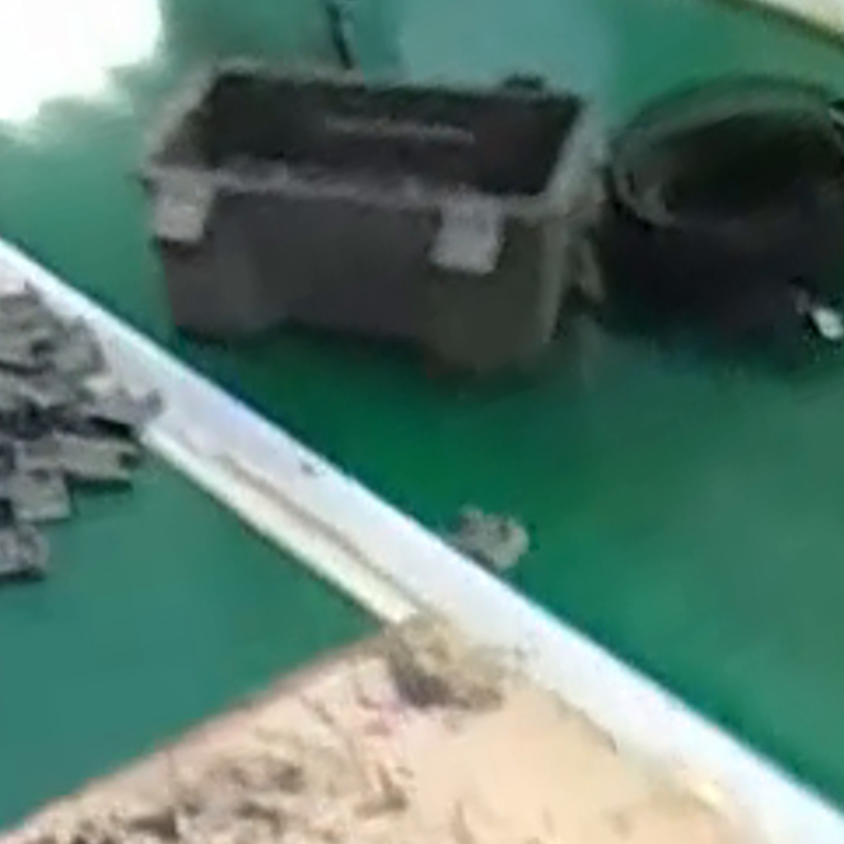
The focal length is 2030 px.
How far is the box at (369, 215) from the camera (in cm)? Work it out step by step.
Edges: (140, 177), (595, 209)
Real span ≈ 18.6 cm
Apparent span = √((595 − 140)² + (209 − 177)²) = 456 px
Distance from the camera = focal length × real span / apparent span = 2030 × 18.6 / 456 = 82.8 cm
